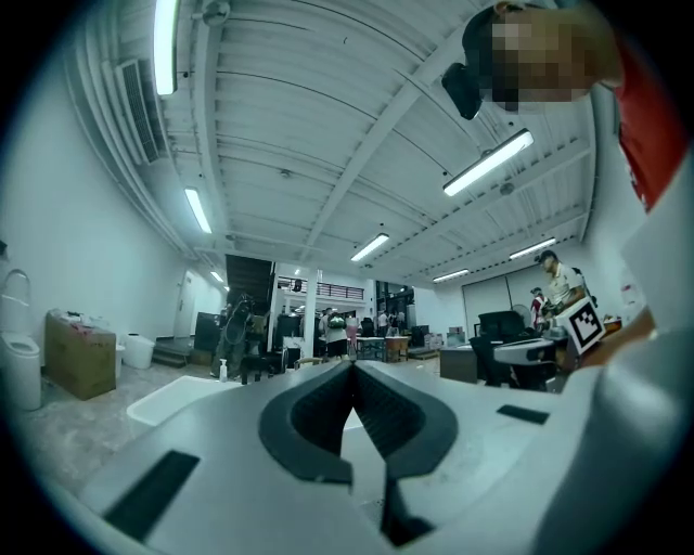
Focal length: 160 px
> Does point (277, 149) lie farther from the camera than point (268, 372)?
No
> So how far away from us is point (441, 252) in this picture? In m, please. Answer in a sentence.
The depth is 3.91 meters.
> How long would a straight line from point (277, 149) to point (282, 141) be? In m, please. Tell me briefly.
Best guess: 0.13 meters.
